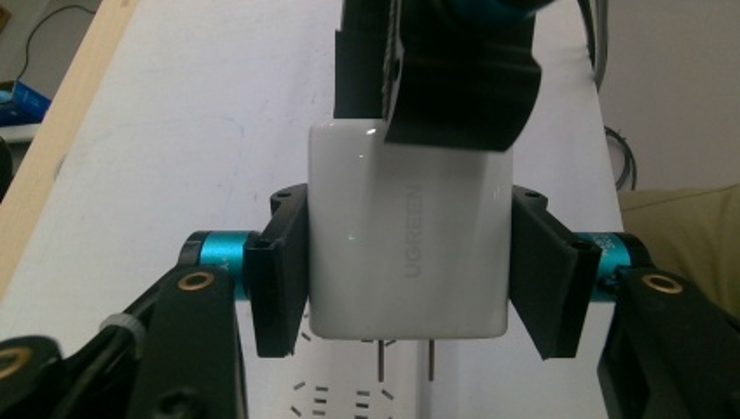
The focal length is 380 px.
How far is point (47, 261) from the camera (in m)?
0.340
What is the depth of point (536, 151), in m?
0.291
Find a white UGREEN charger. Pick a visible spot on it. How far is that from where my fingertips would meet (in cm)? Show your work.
Where the fingertips would meet: pixel (402, 234), depth ≈ 11.4 cm
White UGREEN charger: pixel (409, 203), depth ≈ 9.2 cm
Ahead = object depth - fingertip depth = 9.2 - 11.4 = -2.2 cm
Right of the fingertips ≈ 0.0 cm
Down from the fingertips ≈ -0.9 cm
Distance = sqrt(ahead^2 + right^2 + down^2) = sqrt((-2.2)^2 + 0.0^2 + (-0.9)^2) = 2.4 cm
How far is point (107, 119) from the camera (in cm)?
40.5
